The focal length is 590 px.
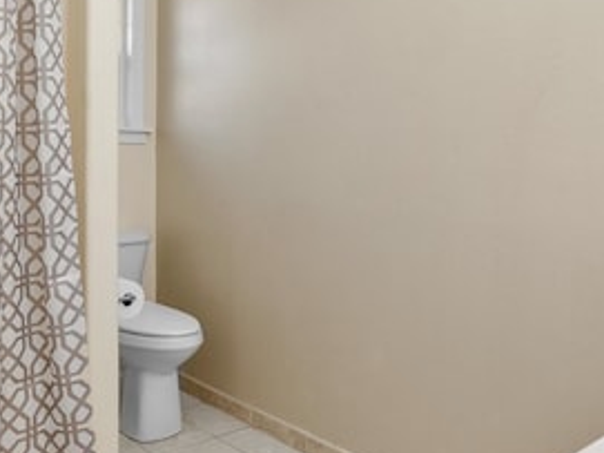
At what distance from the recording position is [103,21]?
161 cm

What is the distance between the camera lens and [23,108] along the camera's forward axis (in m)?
1.51

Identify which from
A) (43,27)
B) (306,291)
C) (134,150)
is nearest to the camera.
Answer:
(43,27)

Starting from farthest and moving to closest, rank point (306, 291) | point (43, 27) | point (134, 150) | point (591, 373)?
point (134, 150) > point (306, 291) > point (591, 373) > point (43, 27)

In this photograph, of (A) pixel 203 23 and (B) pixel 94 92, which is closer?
(B) pixel 94 92

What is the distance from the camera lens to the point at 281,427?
2.38 meters

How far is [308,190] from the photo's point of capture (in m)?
2.21

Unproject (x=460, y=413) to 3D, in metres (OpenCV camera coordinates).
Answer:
(0.41, 0.52, 1.95)

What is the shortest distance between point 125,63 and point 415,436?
1.88 meters

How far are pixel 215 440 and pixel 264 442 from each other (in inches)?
7.1

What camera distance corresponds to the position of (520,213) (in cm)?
180

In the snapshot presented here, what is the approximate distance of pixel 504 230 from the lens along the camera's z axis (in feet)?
6.01

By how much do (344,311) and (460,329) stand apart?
38 cm

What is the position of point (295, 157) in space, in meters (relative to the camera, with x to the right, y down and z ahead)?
(-0.04, -0.26, 2.23)

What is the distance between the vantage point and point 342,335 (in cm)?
218

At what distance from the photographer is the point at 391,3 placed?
194 centimetres

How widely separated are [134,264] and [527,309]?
152 cm

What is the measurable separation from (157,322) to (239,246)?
1.53ft

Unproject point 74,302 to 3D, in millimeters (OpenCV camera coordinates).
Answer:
(-647, 218, 1612)

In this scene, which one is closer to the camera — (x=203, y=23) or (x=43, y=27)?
(x=43, y=27)

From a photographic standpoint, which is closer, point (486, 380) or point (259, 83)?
point (486, 380)

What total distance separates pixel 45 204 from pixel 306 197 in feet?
3.24

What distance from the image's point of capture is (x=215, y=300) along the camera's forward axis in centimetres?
259
